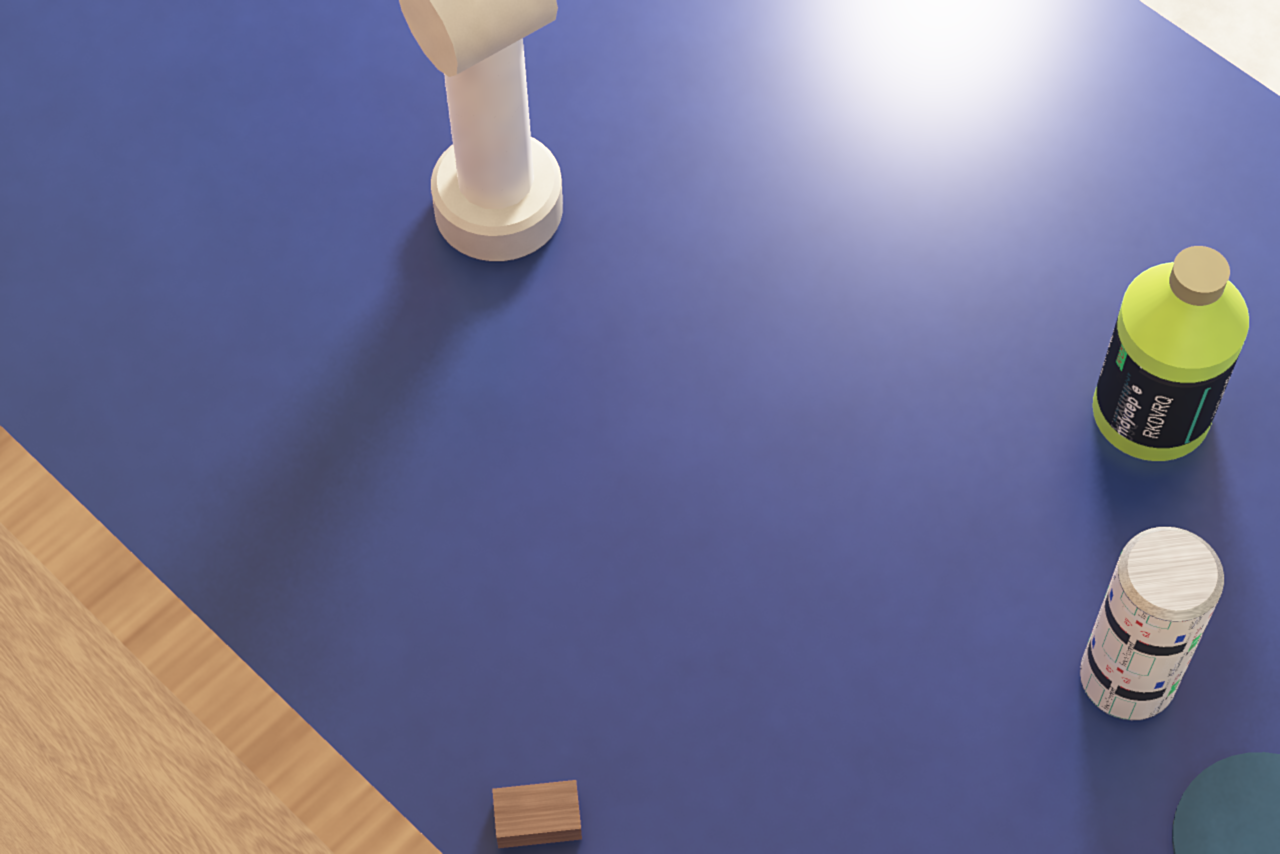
Prompt: Which sits further from the lens, the surface at (x=390, y=1) or the surface at (x=1151, y=382)?
1. the surface at (x=1151, y=382)
2. the surface at (x=390, y=1)
Response: 2

Prompt: When you look at this picture and think about how far things are from the camera, which would you say is nearer, the bottle seen at (x=1171, y=356) or the surface at (x=245, y=850)?
1. the bottle seen at (x=1171, y=356)
2. the surface at (x=245, y=850)
Response: 2

Prompt: Taking depth into account, what's the distance between the bottle seen at (x=1171, y=356) and the surface at (x=512, y=213)?
1. 1.3ft
2. 0.6ft
Response: 1

Prompt: Which is the more distant of the can seen at (x=1151, y=622) and the surface at (x=512, y=213)?
1. the can seen at (x=1151, y=622)
2. the surface at (x=512, y=213)
Response: 2

Prompt: Depth estimate for the block seen at (x=537, y=814), please.
1. 8.8ft
2. 18.8ft
3. 4.1ft
4. 40.3ft
Response: 3

Prompt: Camera distance of the surface at (x=523, y=111)?
1. 2.9ft
2. 4.5ft
Response: 2

